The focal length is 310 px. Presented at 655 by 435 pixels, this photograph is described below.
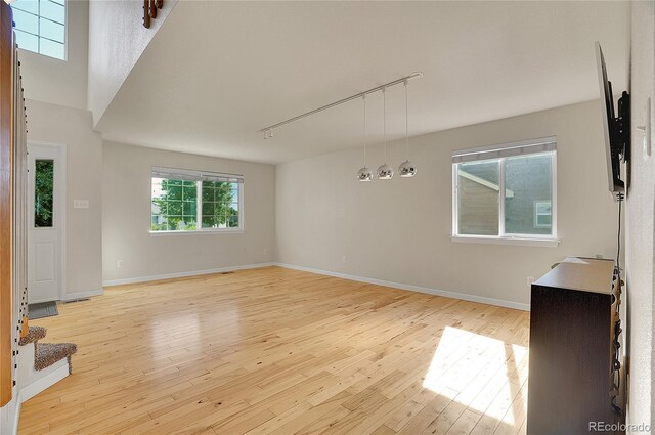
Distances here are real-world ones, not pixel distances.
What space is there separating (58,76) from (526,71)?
21.6ft

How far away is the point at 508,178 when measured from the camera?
427cm

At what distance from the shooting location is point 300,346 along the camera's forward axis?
2.94 m

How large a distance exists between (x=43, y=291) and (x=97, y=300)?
2.48 feet

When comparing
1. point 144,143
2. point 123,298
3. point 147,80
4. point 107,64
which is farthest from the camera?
point 144,143

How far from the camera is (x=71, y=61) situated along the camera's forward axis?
199 inches

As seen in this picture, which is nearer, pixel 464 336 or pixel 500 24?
pixel 500 24

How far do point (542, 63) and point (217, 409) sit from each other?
12.3 ft

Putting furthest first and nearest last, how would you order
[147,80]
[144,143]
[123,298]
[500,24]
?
[144,143] > [123,298] > [147,80] > [500,24]

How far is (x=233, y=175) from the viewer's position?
716cm

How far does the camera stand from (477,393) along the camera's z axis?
217 cm

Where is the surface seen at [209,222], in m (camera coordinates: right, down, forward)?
(-2.67, 0.12, 6.89)

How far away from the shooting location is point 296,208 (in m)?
7.38

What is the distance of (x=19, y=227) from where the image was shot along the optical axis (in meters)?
1.78

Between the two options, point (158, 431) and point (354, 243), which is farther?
point (354, 243)

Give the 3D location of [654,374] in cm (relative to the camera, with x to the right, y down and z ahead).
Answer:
(51, 25, 48)

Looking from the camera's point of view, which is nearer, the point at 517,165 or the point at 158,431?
the point at 158,431

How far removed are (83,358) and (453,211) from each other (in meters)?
4.75

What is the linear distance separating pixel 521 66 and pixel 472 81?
42 centimetres

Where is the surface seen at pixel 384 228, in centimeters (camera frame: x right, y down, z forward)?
(104, 21, 558)

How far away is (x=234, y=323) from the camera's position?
357 cm

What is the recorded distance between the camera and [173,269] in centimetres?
627

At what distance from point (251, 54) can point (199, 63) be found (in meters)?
0.53
